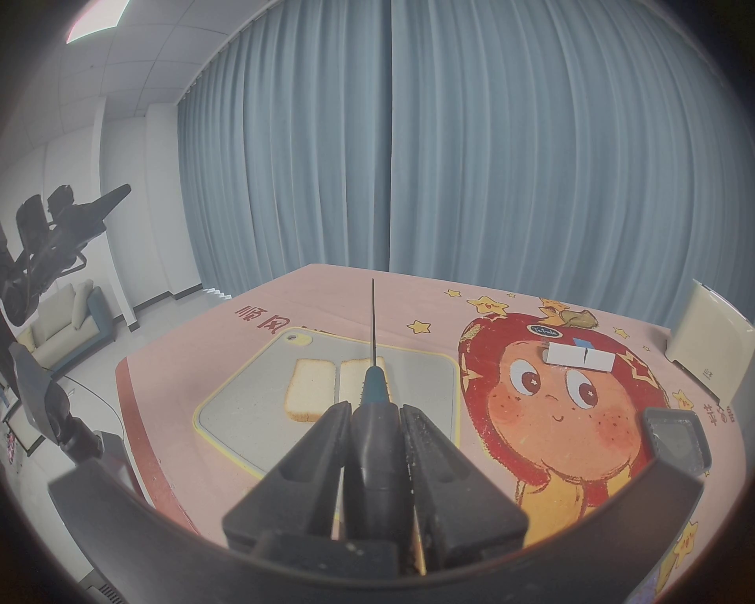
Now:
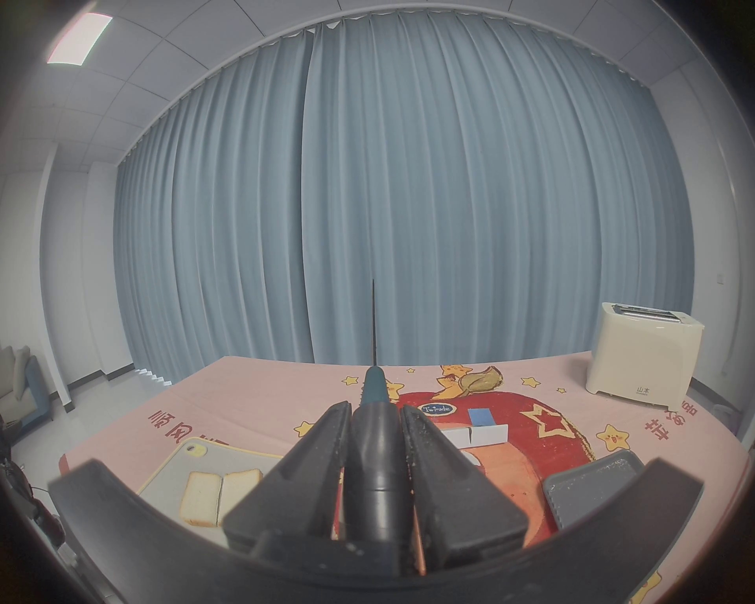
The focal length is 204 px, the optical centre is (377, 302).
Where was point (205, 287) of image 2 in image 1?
[281, 207]
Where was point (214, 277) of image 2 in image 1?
[291, 197]
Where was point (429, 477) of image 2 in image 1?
on the gripper
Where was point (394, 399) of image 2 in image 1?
[502, 316]
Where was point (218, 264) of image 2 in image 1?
[296, 183]
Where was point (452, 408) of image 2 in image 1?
[558, 334]
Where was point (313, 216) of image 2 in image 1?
[404, 136]
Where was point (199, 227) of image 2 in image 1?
[275, 149]
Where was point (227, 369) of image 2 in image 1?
[317, 274]
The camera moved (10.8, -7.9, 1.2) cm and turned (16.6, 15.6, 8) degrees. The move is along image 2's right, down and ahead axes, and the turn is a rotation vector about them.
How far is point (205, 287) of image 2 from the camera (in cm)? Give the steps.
Match in image 1: (281, 207)
Lens distortion: too large to triangulate
Estimated depth ≈ 112.2 cm
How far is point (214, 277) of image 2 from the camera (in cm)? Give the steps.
Match in image 1: (291, 197)
Lens distortion: too large to triangulate
Estimated depth ≈ 110.0 cm
